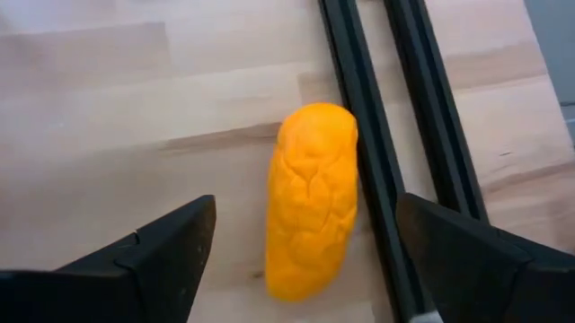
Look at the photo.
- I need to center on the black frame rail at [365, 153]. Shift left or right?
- right
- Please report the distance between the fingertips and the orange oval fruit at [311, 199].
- approx. 5.2 cm
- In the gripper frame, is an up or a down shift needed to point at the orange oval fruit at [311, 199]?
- down
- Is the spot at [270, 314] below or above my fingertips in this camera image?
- below
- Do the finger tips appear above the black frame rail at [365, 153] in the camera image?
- no
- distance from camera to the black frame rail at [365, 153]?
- approx. 20.1 cm
